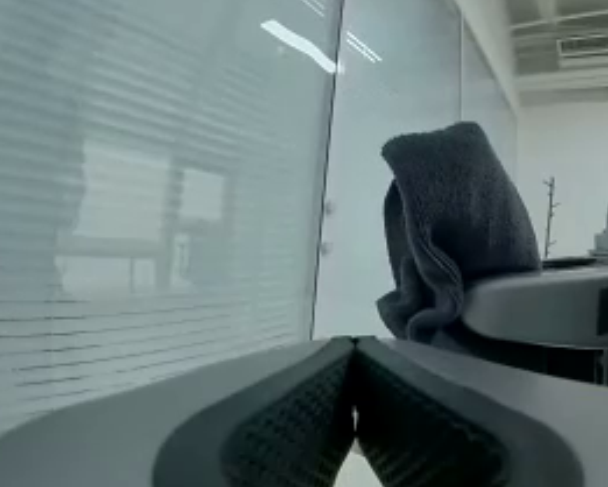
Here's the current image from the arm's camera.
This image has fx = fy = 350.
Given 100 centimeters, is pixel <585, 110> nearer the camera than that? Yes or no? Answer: no
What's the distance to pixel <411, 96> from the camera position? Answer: 106.6 centimeters
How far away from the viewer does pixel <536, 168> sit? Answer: 271.4 centimeters
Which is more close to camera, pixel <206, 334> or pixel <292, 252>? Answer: pixel <206, 334>
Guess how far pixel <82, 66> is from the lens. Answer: 39.9 centimeters
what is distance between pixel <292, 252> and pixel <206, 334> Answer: 24.1 centimeters
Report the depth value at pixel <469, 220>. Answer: 12.1 centimeters
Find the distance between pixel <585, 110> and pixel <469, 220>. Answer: 360.7 centimeters
